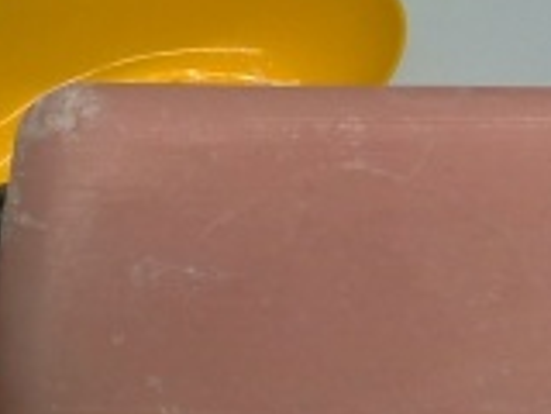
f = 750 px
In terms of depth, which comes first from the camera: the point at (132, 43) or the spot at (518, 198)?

the spot at (518, 198)

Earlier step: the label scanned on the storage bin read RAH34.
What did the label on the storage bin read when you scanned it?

The storage bin's label read RAH34.

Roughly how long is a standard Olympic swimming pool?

An Olympic swimming pool is 50 metres long.

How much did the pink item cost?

Can't tell from the photo.

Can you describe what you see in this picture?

A scuffed, dull pink object with a rounded corner fills most of the view, with a shiny yellow object behind it and a plain grey area at the upper right.

